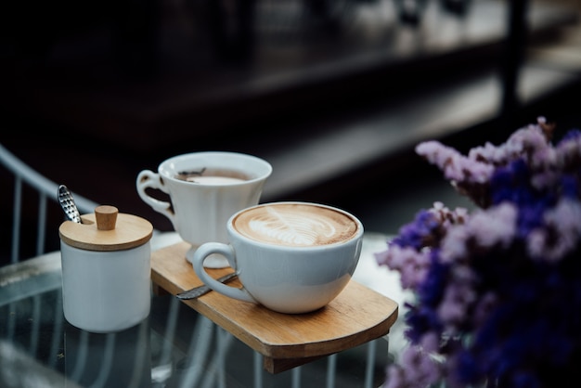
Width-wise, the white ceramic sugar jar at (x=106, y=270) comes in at 69mm.
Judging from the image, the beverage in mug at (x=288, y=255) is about 127mm long.
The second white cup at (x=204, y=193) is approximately 100mm in width.
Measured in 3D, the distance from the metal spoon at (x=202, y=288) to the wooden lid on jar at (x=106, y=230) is 94mm.
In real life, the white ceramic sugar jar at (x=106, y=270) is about 99mm long.
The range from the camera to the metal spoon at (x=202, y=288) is 887mm.
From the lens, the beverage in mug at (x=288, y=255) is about 790mm away.
